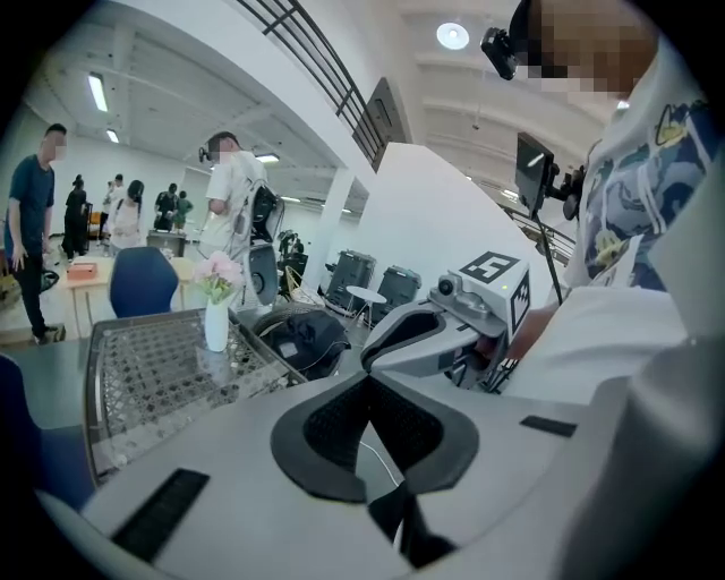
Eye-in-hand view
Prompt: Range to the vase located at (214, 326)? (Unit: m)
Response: approximately 0.44 m

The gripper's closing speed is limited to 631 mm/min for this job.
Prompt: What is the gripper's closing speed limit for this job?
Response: The gripper's closing speed limit is 631 mm/min.

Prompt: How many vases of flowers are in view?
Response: There is one vase of flowers in view.

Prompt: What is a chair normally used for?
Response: Sitting on

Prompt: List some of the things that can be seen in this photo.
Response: People, chairs, tables, flowers, black cases, gripper jaws, railing

